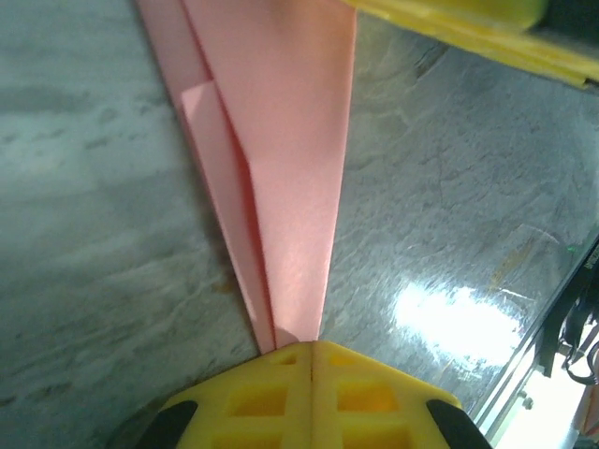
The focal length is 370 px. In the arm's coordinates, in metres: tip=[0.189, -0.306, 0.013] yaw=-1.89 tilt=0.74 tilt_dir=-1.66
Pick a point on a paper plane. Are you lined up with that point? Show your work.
Paper plane: at (282, 178)
Spot straight below the gripper: (302, 358)
Gap right in the image: about -0.007 m
Gap up in the image: about 0.048 m
Image right, in the arm's axes = (cos(yaw), sin(yaw)) = (cos(-1.89), sin(-1.89)) = (-0.314, -0.949)
Image up, in the arm's axes = (-sin(yaw), cos(yaw)) = (0.949, -0.314)
Move = gap right * image right + gap up * image up = -0.007 * (-0.314, -0.949) + 0.048 * (0.949, -0.314) = (0.048, -0.008) m
New position = tip + move = (0.189, -0.306) + (0.048, -0.008) = (0.237, -0.314) m
Length of the move = sqrt(0.048^2 + (-0.008)^2) = 0.049 m
Lined up (within 0.02 m)? 0.049 >= 0.02, so no
